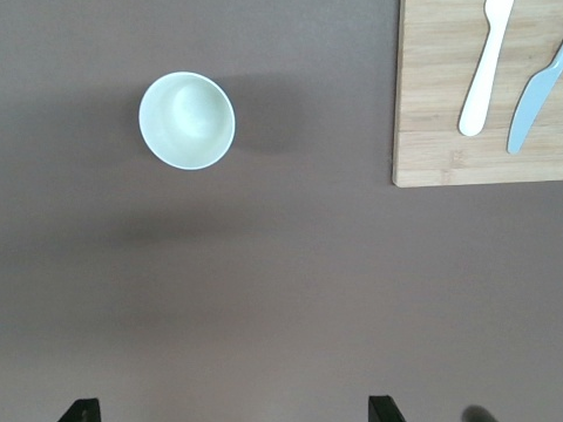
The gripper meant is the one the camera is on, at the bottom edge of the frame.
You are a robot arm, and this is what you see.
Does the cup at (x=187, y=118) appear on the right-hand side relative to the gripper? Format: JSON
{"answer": false}

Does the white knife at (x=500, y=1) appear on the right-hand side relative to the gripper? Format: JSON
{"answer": true}

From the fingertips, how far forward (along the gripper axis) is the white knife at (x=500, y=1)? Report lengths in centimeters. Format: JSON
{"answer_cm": 24.4}

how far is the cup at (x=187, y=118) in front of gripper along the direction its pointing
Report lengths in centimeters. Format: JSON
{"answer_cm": 29.4}

